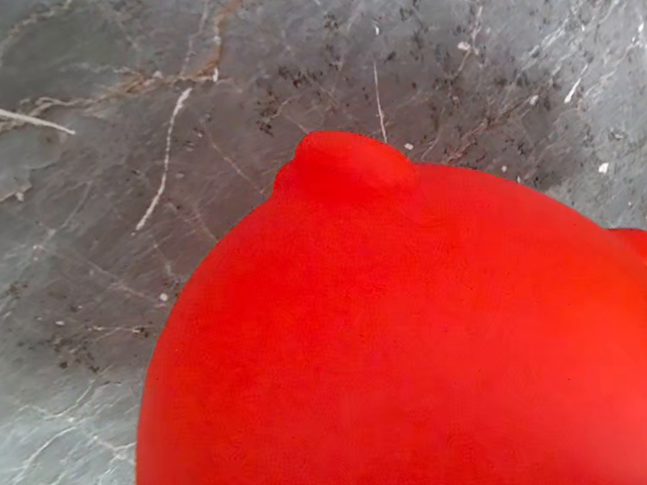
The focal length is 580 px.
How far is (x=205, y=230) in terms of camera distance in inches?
5.64

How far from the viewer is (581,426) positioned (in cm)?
7.0

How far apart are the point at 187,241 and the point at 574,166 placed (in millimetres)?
107

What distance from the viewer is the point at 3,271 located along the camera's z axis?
0.138 m

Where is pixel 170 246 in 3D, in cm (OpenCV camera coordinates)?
(-3.4, 0.0, 14.3)

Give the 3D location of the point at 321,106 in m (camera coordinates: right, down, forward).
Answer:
(0.000, -0.031, 0.137)

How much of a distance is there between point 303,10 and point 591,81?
81 mm

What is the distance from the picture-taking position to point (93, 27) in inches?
4.82

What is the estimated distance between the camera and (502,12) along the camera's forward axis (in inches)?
5.37

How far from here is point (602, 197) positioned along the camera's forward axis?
0.538 ft

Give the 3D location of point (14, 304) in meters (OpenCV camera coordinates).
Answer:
(-0.066, 0.012, 0.141)

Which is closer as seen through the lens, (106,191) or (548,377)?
(548,377)

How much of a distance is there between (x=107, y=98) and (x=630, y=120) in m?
0.137

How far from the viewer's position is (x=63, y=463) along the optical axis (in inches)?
6.29

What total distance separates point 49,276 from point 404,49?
0.308ft

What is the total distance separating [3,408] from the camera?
0.151m

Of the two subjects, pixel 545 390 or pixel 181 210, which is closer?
pixel 545 390

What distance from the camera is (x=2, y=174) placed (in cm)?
13.0

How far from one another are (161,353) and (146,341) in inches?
2.51

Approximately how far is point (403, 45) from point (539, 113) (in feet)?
0.144

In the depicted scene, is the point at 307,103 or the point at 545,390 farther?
the point at 307,103
